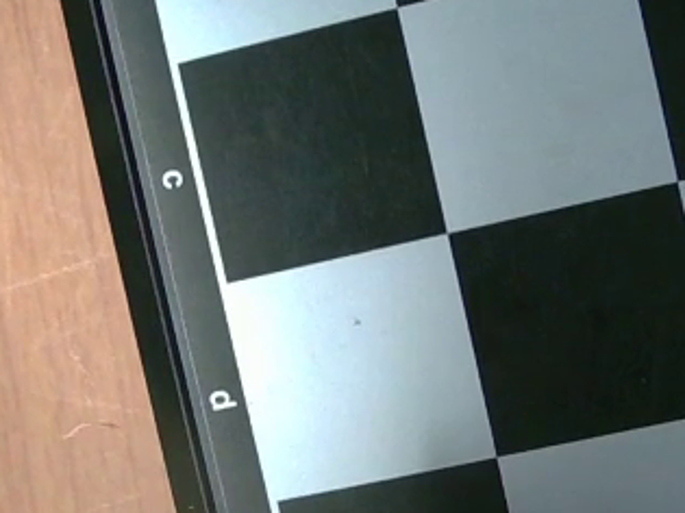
1. Determine whether the black square near 305,120 is wider than 0.07 meters.
No
2. Quick one: depth of the board near 536,268?
0.116 meters
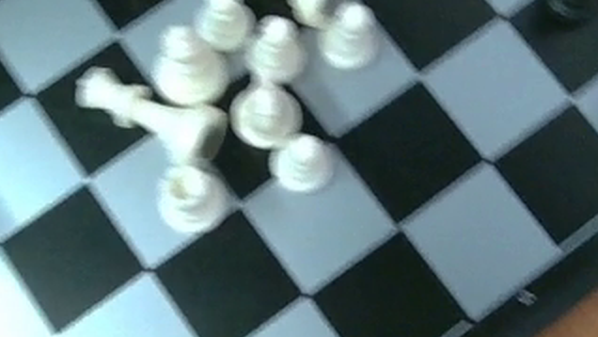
3. Determine whether the white pawn near 190,70 is wider than 0.04 meters.
No
4. Quick one: depth of the white pawn near 190,70?
0.207 meters
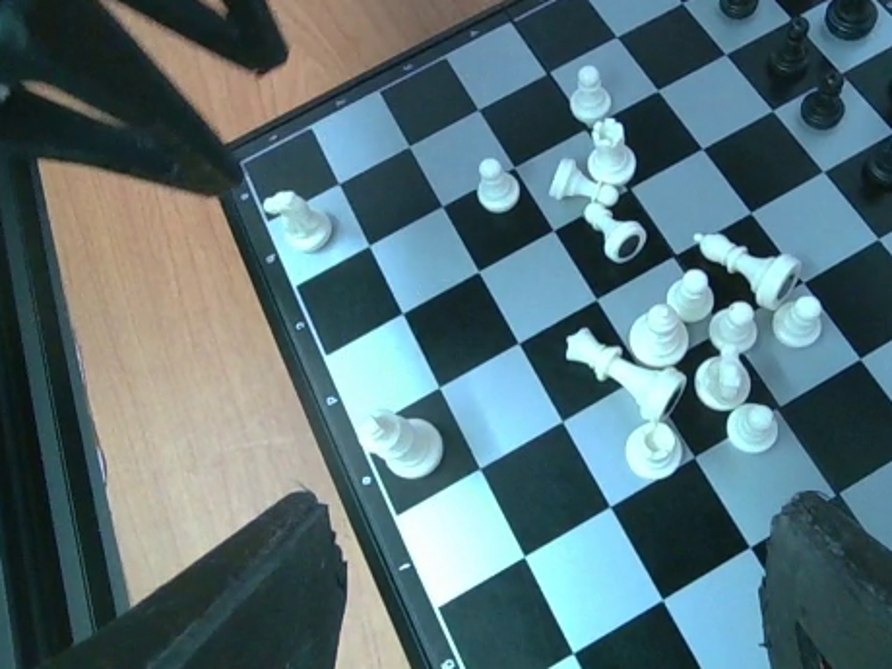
5. Quick one: depth of the board near 569,594?
0.235 meters
